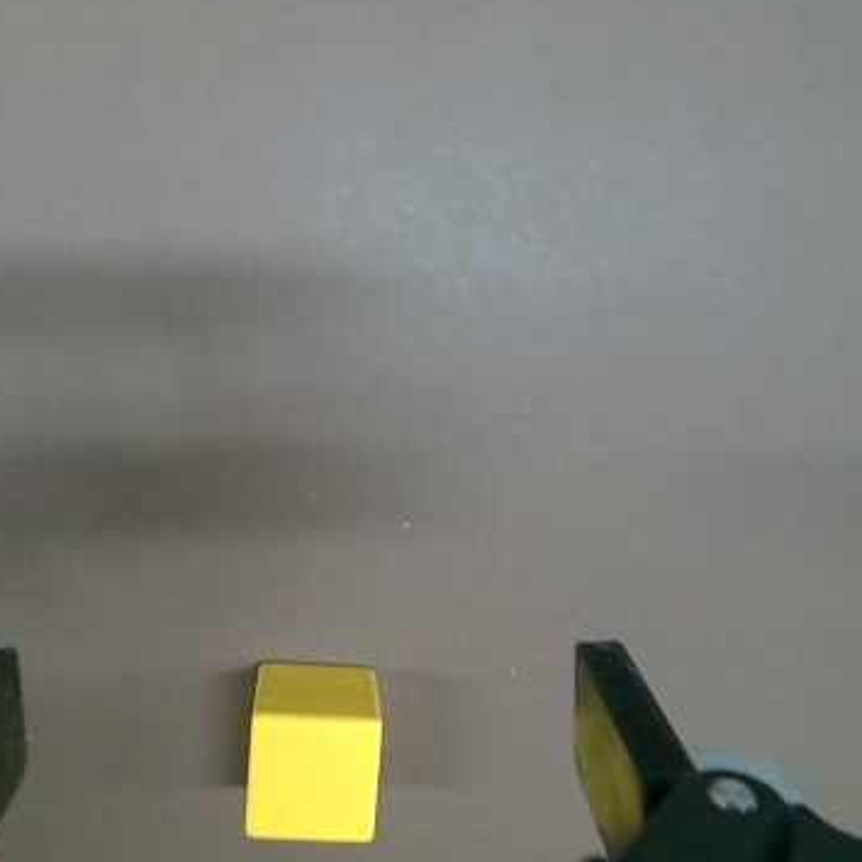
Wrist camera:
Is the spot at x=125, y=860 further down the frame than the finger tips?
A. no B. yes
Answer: B
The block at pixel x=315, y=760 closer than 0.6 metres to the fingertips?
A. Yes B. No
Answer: A
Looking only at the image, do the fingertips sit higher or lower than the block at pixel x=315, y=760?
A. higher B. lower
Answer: A
